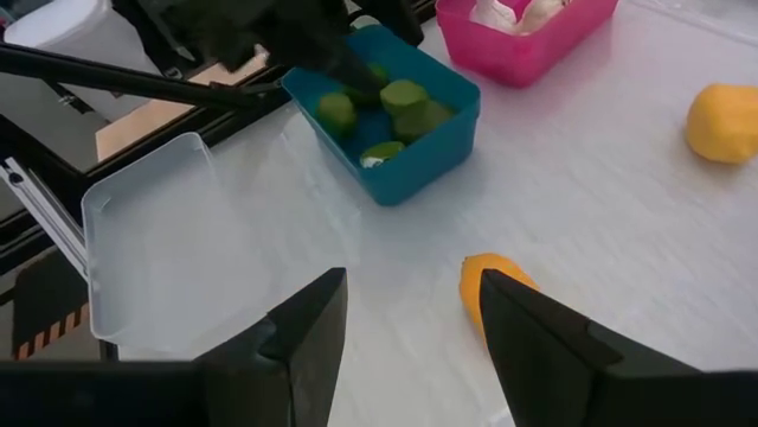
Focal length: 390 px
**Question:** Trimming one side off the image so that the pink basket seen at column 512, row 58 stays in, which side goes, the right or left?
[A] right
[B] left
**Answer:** B

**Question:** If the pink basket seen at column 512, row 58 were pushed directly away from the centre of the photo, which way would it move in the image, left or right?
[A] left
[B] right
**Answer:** B

